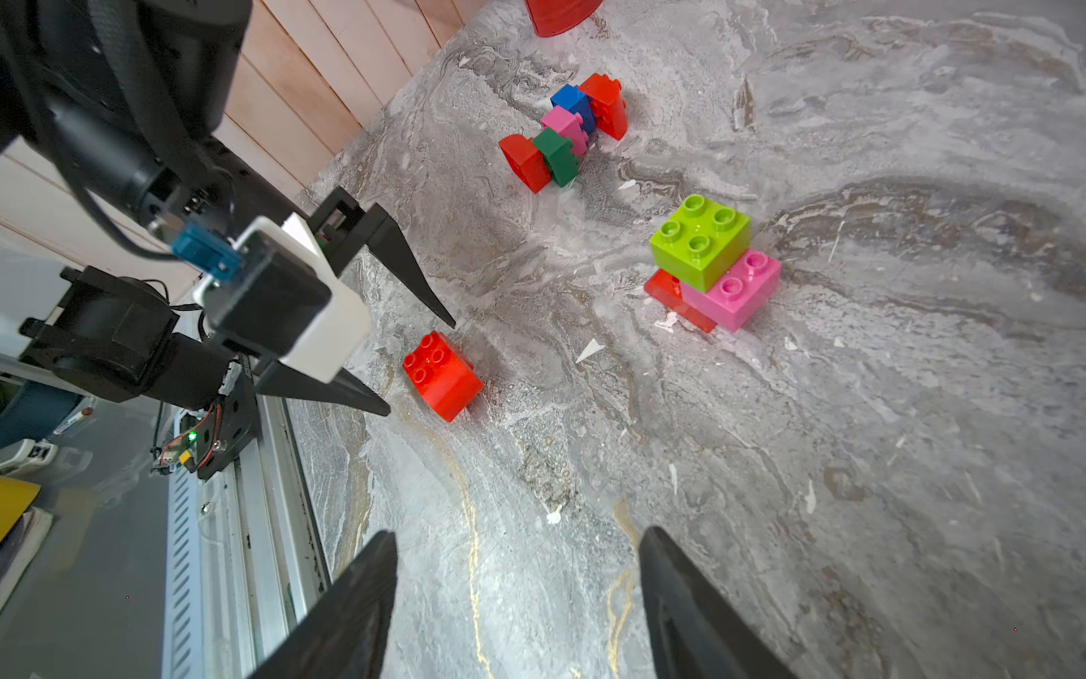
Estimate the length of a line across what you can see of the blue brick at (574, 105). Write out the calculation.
Physical size: about 4.1 cm
Edge pixels: (558, 91), (595, 122)
Apparent size = sqrt((595 - 558)^2 + (122 - 91)^2) = 48 px
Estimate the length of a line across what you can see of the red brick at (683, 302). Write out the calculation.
Physical size: about 4.4 cm
Edge pixels: (651, 278), (715, 326)
Apparent size = sqrt((715 - 651)^2 + (326 - 278)^2) = 80 px
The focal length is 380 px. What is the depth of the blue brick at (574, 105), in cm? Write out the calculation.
Distance from the camera = focal length * physical size / apparent size = 380 * 4.1 / 48 = 32.5 cm
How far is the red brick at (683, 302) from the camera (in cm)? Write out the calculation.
Distance from the camera = focal length * physical size / apparent size = 380 * 4.4 / 80 = 20.9 cm
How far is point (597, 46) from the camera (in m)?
0.402
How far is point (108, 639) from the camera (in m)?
0.320
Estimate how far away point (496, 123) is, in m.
0.421
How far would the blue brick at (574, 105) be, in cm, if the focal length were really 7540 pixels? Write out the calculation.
Distance from the camera = focal length * physical size / apparent size = 7540 * 4.1 / 48 = 644.0 cm
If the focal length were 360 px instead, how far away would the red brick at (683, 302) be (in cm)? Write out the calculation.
Distance from the camera = focal length * physical size / apparent size = 360 * 4.4 / 80 = 19.8 cm
